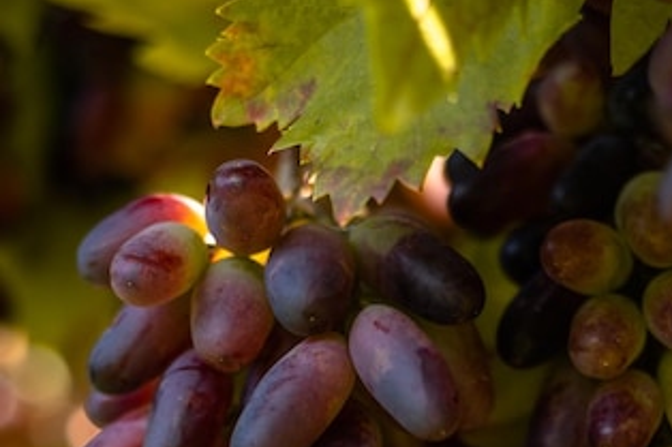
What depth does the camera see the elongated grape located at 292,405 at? Approximately 492 millimetres.
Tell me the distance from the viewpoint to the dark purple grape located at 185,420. Approximately 508 millimetres.
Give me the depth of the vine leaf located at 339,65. Approximately 526 millimetres.
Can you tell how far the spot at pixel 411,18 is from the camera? Approximately 451 millimetres.
